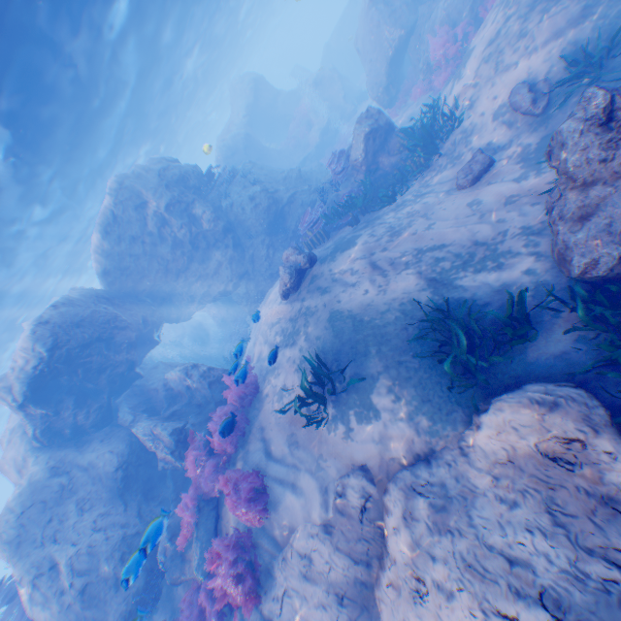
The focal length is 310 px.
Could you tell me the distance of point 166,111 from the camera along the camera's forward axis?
2505 centimetres

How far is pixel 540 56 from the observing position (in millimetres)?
8039

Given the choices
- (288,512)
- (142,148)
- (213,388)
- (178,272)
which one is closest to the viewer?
(288,512)

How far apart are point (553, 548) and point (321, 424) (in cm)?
436

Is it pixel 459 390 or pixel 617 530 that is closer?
pixel 617 530

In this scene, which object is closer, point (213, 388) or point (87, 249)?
point (213, 388)

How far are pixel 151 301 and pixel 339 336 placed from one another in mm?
11835

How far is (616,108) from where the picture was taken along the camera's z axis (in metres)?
4.35

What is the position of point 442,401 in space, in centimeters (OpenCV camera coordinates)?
(246, 168, 577)

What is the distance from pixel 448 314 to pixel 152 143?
29.7 m

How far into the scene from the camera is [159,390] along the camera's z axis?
1231cm

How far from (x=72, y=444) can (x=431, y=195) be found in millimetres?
14806

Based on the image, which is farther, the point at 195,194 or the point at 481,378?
the point at 195,194

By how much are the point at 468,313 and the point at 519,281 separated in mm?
1239

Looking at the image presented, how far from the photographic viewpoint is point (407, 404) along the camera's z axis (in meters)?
6.18

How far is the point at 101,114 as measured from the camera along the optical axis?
52.5 ft

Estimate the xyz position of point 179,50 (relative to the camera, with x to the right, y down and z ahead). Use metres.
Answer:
(-8.69, -17.16, 20.53)

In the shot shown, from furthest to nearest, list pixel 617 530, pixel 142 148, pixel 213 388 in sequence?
pixel 142 148 → pixel 213 388 → pixel 617 530

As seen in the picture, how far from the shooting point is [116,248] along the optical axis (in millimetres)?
14031

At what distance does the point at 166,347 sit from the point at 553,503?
80.7ft

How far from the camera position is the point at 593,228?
184 inches

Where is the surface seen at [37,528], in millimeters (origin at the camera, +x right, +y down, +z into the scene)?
(-7903, 6303, 8984)

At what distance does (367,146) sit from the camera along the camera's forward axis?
13.0 meters
